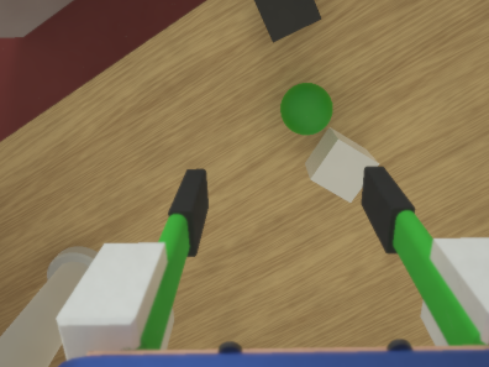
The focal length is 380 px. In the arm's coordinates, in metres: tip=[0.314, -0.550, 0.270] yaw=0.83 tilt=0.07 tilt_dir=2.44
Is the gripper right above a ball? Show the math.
Ball: pixel (306, 109)
Where the gripper would land: (268, 83)
Offset right in the picture: about 0.044 m
Offset up in the picture: about -0.022 m
Picture right, in the arm's axes = (cos(yaw), sin(yaw)) = (cos(0.83), sin(0.83)) = (0.675, 0.738)
Picture up, in the arm's axes = (-sin(yaw), cos(yaw)) = (-0.738, 0.675)
Move = offset right * picture right + offset up * picture up = 0.044 * (0.675, 0.738) + (-0.022) * (-0.738, 0.675) = (0.046, 0.018) m
Goal = tip + move = (0.314, -0.550) + (0.046, 0.018) = (0.360, -0.532) m
Length of the move = sqrt(0.046^2 + 0.018^2) = 0.049 m
Lined up (within 0.02 m)? 0.049 >= 0.02, so no
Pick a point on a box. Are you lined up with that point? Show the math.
Box: pixel (287, 6)
Where the gripper would land: (268, 83)
Offset right in the picture: about 0.023 m
Offset up in the picture: about 0.095 m
Picture right, in the arm's axes = (cos(yaw), sin(yaw)) = (cos(0.83), sin(0.83)) = (0.675, 0.738)
Picture up, in the arm's axes = (-sin(yaw), cos(yaw)) = (-0.738, 0.675)
Move = offset right * picture right + offset up * picture up = 0.023 * (0.675, 0.738) + 0.095 * (-0.738, 0.675) = (-0.055, 0.081) m
Goal = tip + move = (0.314, -0.550) + (-0.055, 0.081) = (0.259, -0.469) m
Length of the move = sqrt((-0.055)^2 + 0.081^2) = 0.098 m
Lined up (within 0.02 m)? 0.098 >= 0.02, so no
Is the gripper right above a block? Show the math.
Block: pixel (338, 164)
Where the gripper would land: (268, 83)
Offset right in the picture: about 0.085 m
Offset up in the picture: about -0.094 m
Picture right, in the arm's axes = (cos(yaw), sin(yaw)) = (cos(0.83), sin(0.83)) = (0.675, 0.738)
Picture up, in the arm's axes = (-sin(yaw), cos(yaw)) = (-0.738, 0.675)
Move = offset right * picture right + offset up * picture up = 0.085 * (0.675, 0.738) + (-0.094) * (-0.738, 0.675) = (0.127, -0.001) m
Goal = tip + move = (0.314, -0.550) + (0.127, -0.001) = (0.441, -0.551) m
Length of the move = sqrt(0.127^2 + (-0.001)^2) = 0.127 m
Lined up (within 0.02 m)? 0.127 >= 0.02, so no
